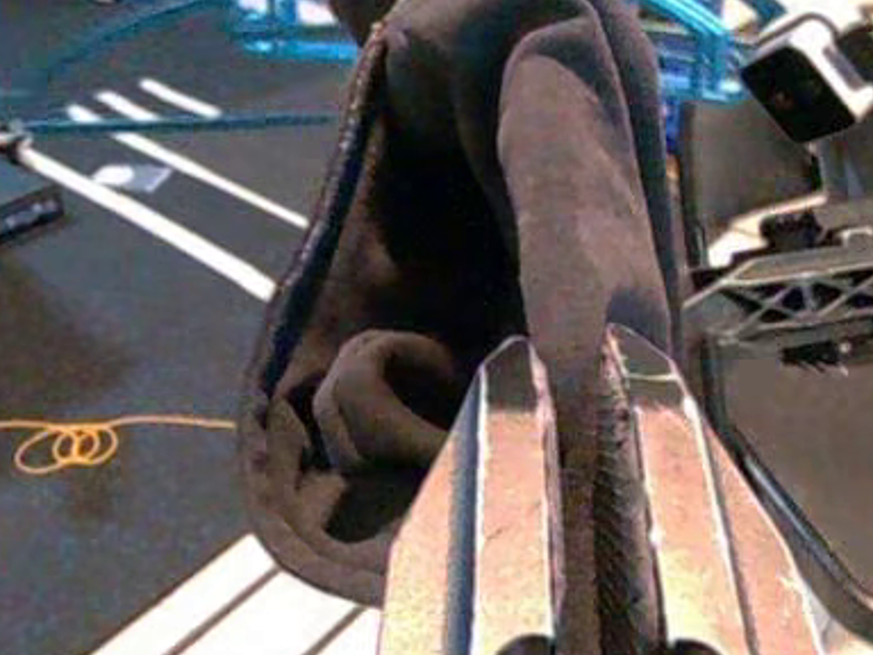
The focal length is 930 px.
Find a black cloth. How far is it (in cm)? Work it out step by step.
Position in the image: (396, 296)
Edge pixels: (327, 187), (675, 265)
Size in the image = √((675 - 327)² + (265 - 187)²) = 357 px
Physical size ≈ 5.4 cm
Distance from the camera = focal length · physical size / size in the image = 930 · 5.4 / 357 = 14.1 cm
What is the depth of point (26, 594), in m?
1.017
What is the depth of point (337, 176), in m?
0.143
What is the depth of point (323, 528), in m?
0.120
